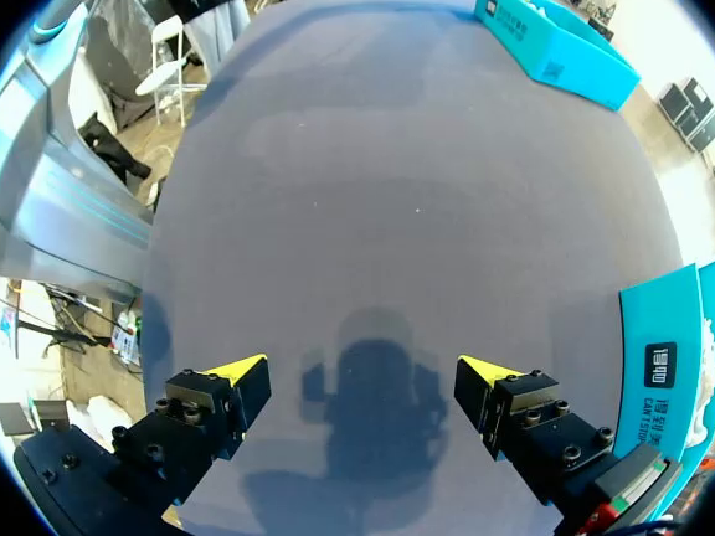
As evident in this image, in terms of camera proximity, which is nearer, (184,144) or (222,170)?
(222,170)

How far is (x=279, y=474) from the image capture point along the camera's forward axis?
0.668ft

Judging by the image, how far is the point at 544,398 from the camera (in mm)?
63

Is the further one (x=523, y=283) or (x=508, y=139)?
(x=508, y=139)

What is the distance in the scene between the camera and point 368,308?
0.243 m

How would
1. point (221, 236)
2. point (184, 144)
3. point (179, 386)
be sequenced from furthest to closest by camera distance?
point (184, 144) → point (221, 236) → point (179, 386)

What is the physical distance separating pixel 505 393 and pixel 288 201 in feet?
0.887

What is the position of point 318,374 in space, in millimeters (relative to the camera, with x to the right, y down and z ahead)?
(-37, 100, 230)

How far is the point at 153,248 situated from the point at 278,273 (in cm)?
20.8

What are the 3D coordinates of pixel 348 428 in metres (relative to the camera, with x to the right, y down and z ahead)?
(-0.010, 0.153, 0.215)

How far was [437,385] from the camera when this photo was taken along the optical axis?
0.219 metres

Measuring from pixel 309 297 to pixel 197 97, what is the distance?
218.8cm

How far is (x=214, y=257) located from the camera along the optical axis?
269mm

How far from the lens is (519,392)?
0.065 meters

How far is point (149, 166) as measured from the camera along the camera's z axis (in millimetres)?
1322

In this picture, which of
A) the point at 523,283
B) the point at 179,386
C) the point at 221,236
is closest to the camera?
the point at 179,386

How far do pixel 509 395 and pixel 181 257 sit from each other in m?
0.343

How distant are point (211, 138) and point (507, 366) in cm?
49.0

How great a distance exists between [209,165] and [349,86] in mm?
237

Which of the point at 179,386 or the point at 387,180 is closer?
the point at 179,386

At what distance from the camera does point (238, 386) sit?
83mm

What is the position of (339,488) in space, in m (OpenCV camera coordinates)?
(-0.020, 0.226, 0.197)

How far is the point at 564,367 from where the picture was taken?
206 mm
